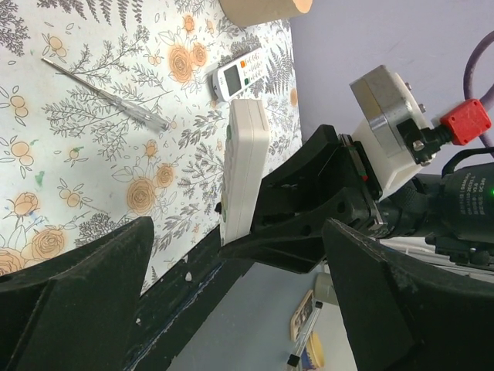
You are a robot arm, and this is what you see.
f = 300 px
- claw tip to the tan roll distance (meters): 0.398
- axial distance tip to the white remote control at (248, 131) (meters): 0.045
- the white remote control at (248, 131) lateral position vs fingertips (meters; positive means left): -0.005
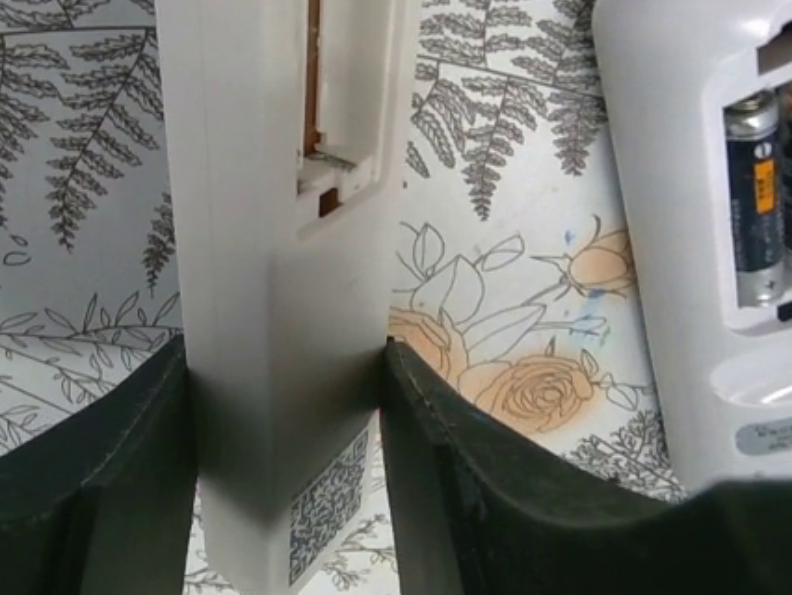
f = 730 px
- claw tip to the battery at (752, 121) distance (meters): 0.091
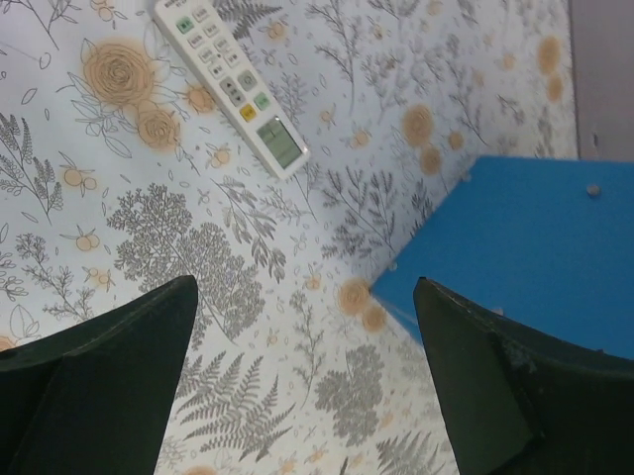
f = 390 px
- claw tip to the white remote control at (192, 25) distance (meters): 0.212
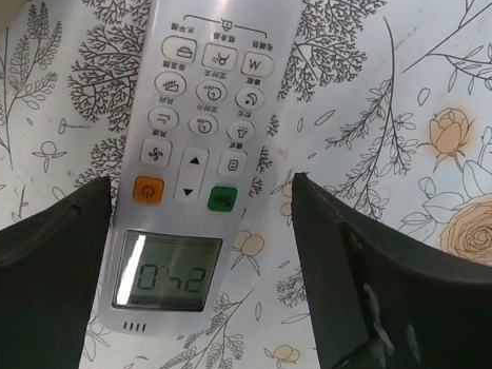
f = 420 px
- claw tip to the white remote control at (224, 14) distance (meters): 0.061
